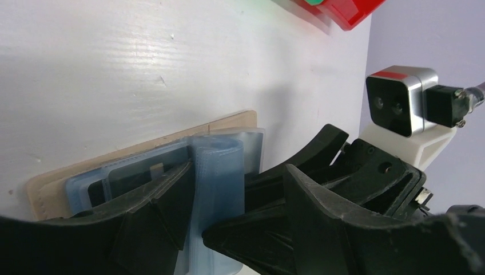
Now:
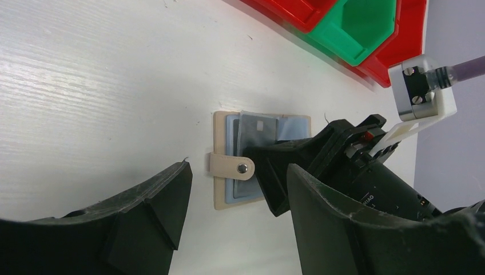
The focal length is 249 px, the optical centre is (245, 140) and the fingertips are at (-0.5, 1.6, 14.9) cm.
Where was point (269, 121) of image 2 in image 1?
[174, 156]
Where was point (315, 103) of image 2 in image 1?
[257, 77]
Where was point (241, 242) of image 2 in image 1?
out of view
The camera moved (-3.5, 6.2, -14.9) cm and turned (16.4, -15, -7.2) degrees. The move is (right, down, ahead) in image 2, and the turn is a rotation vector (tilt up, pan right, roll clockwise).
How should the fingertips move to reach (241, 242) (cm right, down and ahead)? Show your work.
In image 1: out of view, so can't triangulate
Estimated depth ≈ 28.5 cm
Right of the camera = (x − centre x) × depth ÷ focal length = (241 − 245) × 28.5 ÷ 249 = -0.5 cm
Down from the camera = (y − centre y) × depth ÷ focal length = (242 − 140) × 28.5 ÷ 249 = 11.7 cm
From the fingertips = (right, down, depth) − fingertips = (-0.5, 11.7, 28.5) − (-0.5, 1.6, 14.9) = (0.0, 10.1, 13.6) cm
Is that point where the fingertips would close? no
